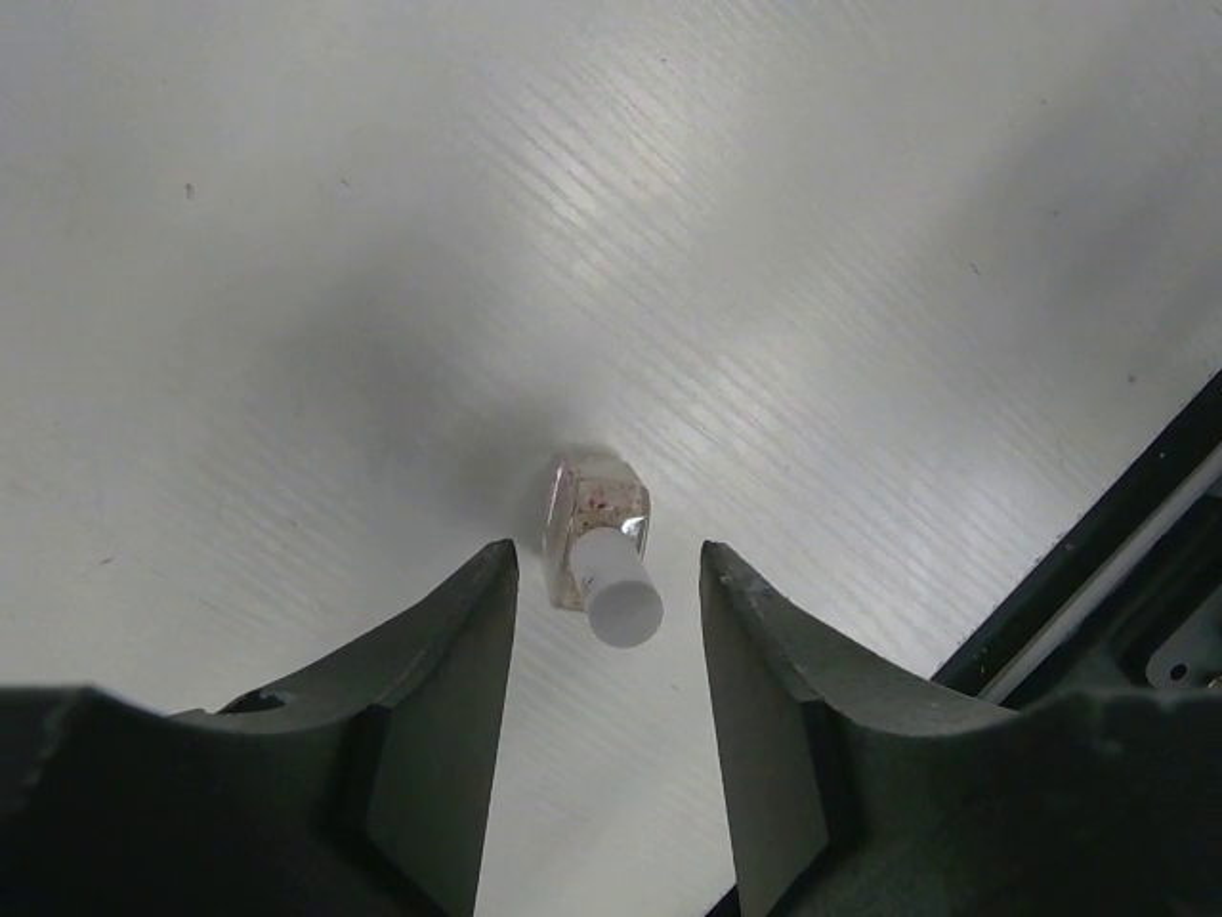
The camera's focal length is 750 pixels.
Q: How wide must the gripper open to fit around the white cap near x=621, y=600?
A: 0.6 inches
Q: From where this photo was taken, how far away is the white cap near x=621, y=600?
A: 6.1 inches
